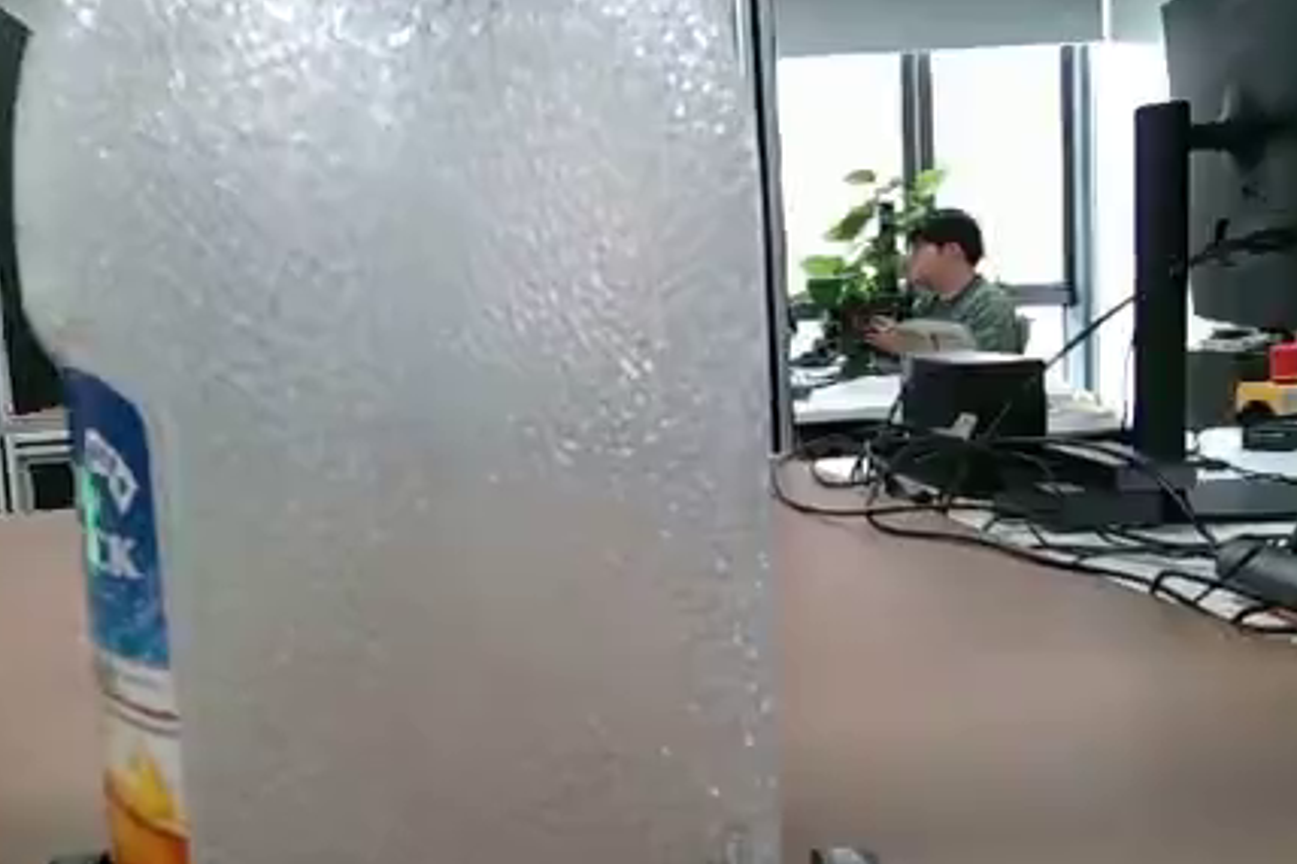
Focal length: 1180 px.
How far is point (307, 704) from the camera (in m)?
0.112
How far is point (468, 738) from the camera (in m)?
0.114
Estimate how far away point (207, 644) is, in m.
0.112
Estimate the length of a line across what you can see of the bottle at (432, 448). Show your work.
Physical size ≈ 6.9 cm
Opposite edges: (76, 457), (760, 441)
Size in pixels = √((760 − 76)² + (457 − 441)²) = 684 px
